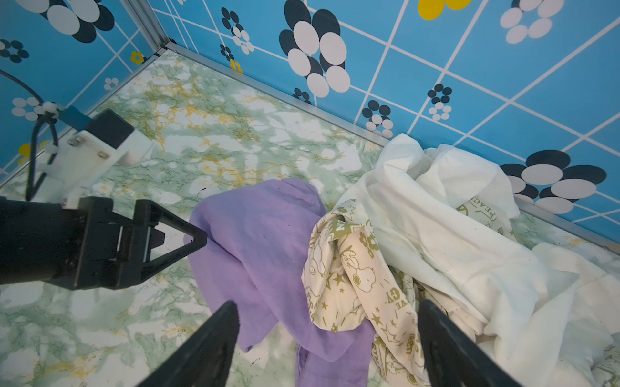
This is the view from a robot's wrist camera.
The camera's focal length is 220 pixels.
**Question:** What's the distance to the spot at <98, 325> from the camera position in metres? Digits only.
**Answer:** 0.324

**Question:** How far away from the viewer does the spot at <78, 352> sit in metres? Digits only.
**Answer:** 0.310

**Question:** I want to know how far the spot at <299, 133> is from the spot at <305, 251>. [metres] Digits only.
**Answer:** 0.255

